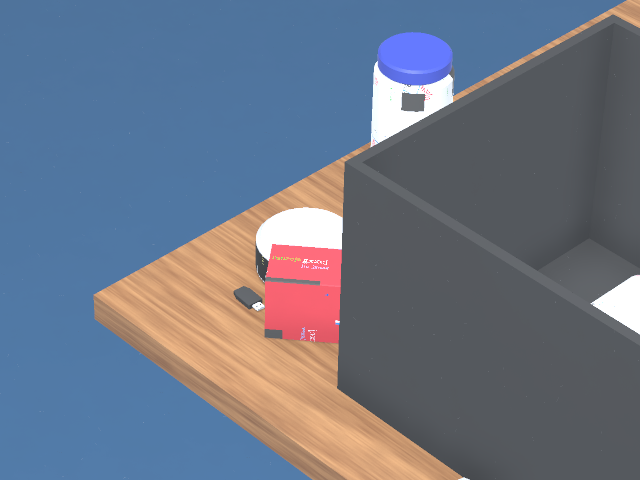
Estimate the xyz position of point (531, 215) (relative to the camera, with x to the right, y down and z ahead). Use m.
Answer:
(0.173, -0.020, 1.859)

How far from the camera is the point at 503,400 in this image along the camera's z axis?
64.35 inches

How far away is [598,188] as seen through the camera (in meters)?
1.908

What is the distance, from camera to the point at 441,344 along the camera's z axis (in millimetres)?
1662

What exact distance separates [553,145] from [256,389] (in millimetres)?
310

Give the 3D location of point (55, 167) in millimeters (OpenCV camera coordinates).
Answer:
(-402, -110, 3460)

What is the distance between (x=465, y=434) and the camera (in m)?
1.687

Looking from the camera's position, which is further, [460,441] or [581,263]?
[581,263]

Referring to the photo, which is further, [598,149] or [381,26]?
[381,26]

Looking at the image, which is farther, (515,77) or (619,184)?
(619,184)

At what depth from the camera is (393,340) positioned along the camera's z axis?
1.705 meters

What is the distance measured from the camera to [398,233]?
5.390 feet

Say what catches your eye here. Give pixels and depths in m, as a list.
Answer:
- box (303, 293): 1.804 m

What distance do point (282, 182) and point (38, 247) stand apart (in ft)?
1.281

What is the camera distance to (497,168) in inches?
70.43

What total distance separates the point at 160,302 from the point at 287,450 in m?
0.190

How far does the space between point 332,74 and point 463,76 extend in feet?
0.695

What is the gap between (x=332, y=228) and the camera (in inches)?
74.61
